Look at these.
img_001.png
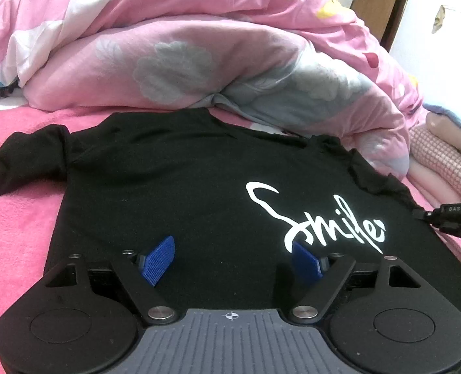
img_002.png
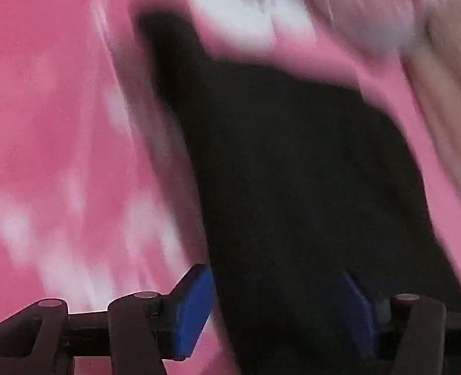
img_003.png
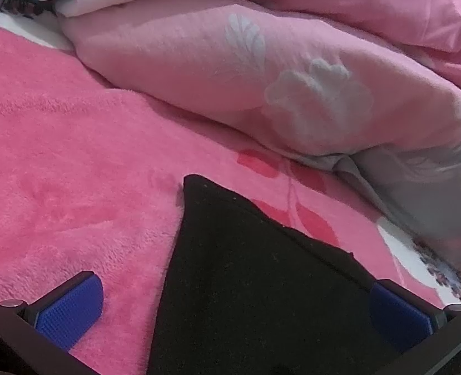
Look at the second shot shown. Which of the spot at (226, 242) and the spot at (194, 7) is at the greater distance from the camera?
spot at (194, 7)
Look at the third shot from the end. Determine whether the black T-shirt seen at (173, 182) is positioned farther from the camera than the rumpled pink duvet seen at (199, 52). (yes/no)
no
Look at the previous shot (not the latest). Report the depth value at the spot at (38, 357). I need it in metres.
0.076
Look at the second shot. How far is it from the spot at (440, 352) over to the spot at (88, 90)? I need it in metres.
0.174
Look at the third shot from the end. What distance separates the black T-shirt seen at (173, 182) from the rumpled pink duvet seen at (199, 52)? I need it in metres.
0.195
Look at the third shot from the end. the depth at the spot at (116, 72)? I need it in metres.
0.245
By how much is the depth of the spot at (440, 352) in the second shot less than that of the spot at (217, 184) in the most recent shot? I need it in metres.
0.212
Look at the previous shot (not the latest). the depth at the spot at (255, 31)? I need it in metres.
0.326
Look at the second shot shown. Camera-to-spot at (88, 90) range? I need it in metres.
0.191
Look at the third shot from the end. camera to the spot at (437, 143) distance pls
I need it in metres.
0.420
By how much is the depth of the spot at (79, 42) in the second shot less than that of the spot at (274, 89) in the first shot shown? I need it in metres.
0.146
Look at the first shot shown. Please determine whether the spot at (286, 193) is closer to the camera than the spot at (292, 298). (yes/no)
no
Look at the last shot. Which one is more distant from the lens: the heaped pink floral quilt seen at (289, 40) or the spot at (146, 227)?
heaped pink floral quilt seen at (289, 40)
